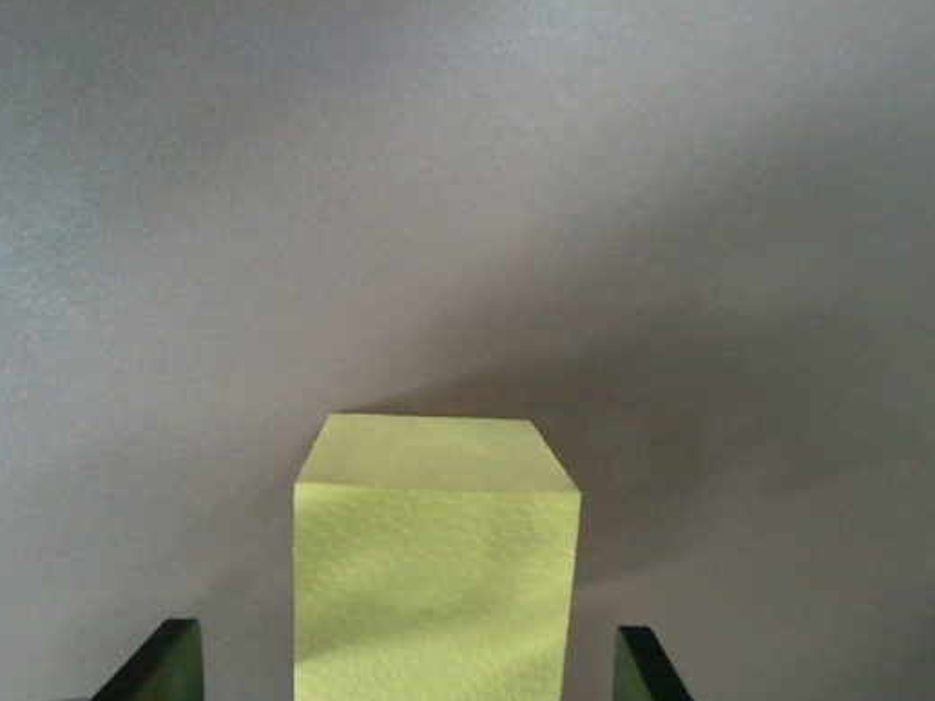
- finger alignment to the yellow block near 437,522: Right by 1 cm, up by 4 cm.
